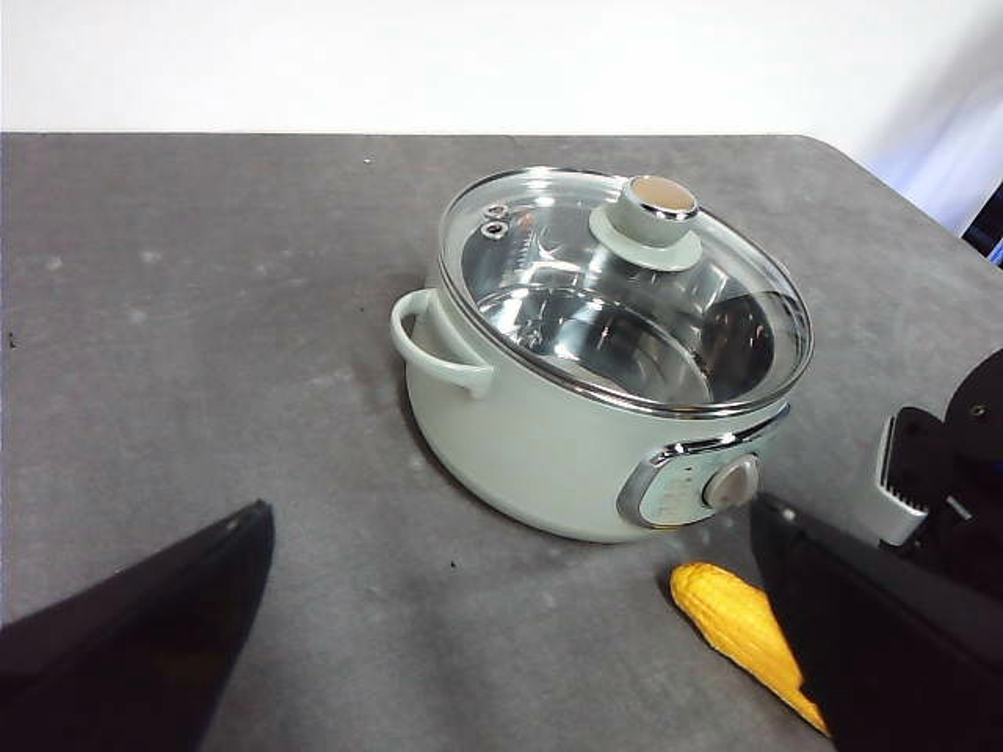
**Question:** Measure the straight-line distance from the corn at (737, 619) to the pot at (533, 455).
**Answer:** approx. 14.7 cm

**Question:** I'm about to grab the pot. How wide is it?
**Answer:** approx. 20.4 cm

